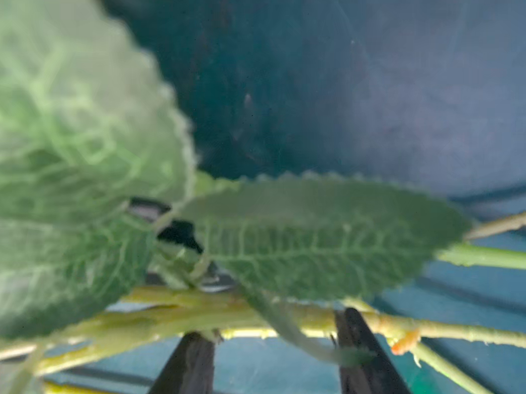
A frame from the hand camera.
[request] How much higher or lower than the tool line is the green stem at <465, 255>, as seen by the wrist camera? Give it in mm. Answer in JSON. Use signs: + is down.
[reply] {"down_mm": -6}
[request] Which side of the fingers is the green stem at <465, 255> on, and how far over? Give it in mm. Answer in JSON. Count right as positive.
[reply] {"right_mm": 66}
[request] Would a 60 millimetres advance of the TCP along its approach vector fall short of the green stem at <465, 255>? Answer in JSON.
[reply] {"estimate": false}
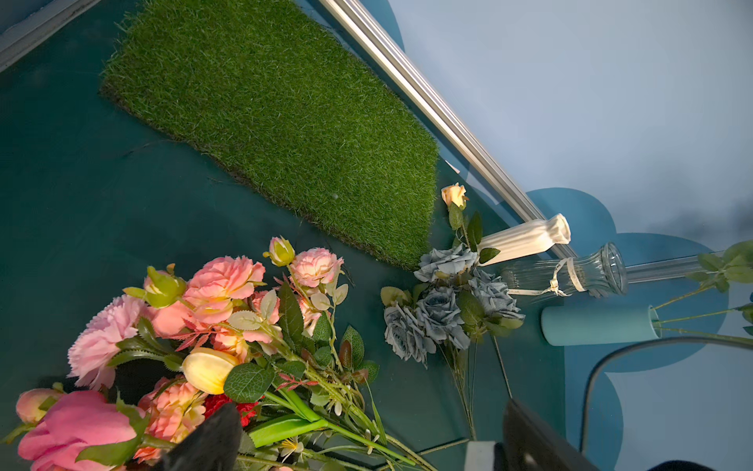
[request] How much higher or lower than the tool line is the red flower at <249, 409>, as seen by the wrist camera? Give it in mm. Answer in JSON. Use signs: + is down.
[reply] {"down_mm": 132}
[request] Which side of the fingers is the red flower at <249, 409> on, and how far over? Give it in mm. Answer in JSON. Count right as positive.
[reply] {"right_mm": -109}
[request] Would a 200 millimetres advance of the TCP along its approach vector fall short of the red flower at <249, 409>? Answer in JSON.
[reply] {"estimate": false}
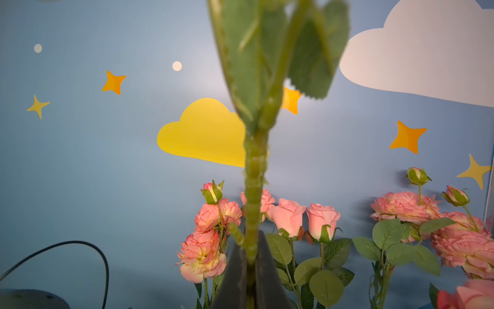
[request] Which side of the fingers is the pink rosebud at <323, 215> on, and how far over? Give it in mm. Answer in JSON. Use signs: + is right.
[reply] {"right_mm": 127}
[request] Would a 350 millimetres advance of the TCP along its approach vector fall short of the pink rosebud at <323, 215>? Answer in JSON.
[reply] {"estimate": false}
